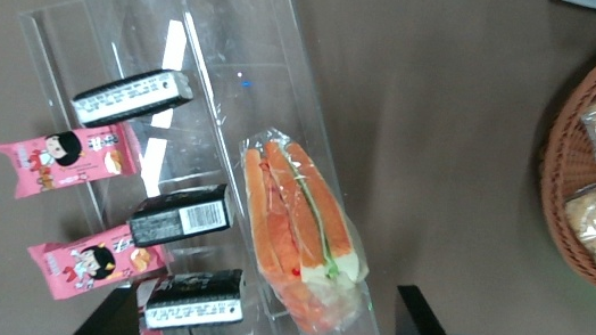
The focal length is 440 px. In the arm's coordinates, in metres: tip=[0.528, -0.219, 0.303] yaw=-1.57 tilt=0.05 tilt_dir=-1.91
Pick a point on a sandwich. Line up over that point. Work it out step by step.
Sandwich: at (299, 237)
Going straight down, the gripper lands at: (274, 206)
Offset right in the picture ≈ 0.013 m
Offset up in the picture ≈ -0.010 m
Picture right, in the arm's axes = (cos(yaw), sin(yaw)) = (cos(-1.57), sin(-1.57)) = (0.001, -1.000)
Picture up, in the arm's axes = (-sin(yaw), cos(yaw)) = (1.000, 0.001)
Move = offset right · picture right + offset up · picture up = 0.013 · (0.001, -1.000) + (-0.010) · (1.000, 0.001) = (-0.010, -0.013) m
Target = tip + move = (0.528, -0.219) + (-0.010, -0.013) = (0.518, -0.232) m
Length of the move = √((-0.010)² + (-0.013)²) = 0.016 m
Lined up before the move (within 0.02 m)? 0.016 < 0.02, so yes
